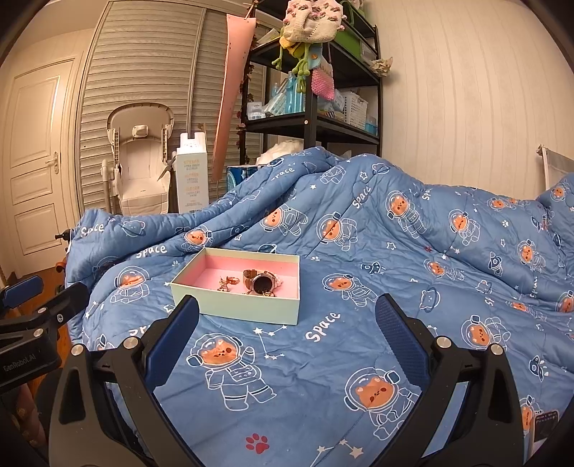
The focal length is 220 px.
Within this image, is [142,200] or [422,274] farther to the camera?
[142,200]

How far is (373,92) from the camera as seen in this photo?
1.24 meters

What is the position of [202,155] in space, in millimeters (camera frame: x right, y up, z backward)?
(-293, 267, -697)

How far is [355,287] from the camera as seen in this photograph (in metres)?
0.41

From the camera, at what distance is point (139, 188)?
3.815ft

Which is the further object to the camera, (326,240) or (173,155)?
(173,155)

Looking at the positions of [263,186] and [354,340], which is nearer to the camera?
[354,340]

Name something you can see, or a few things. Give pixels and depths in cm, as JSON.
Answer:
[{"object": "watch", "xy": [261, 282], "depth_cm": 37.1}, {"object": "box", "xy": [248, 305], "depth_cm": 30.0}]

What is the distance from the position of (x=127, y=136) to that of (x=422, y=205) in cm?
157.3

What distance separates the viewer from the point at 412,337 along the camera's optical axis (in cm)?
6.7

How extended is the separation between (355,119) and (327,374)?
1.24 meters

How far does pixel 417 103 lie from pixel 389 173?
3.391 ft

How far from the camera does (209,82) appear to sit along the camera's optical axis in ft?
4.67

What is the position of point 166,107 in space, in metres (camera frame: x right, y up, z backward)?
(-0.826, 0.850, -1.179)

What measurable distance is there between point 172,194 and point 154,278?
108.8cm

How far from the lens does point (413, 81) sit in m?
1.03

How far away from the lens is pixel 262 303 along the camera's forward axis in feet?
0.98

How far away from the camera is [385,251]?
50.9 centimetres
